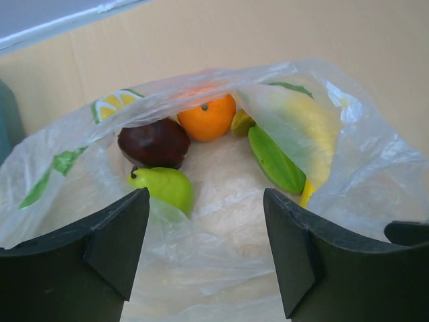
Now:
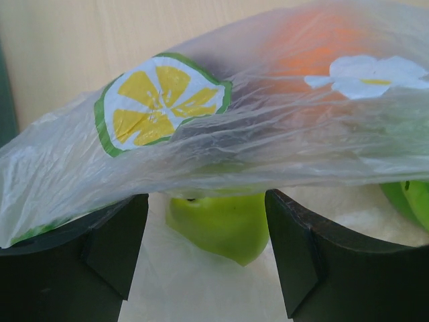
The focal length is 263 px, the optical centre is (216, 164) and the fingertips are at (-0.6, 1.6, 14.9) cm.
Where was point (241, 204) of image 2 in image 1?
[172, 175]
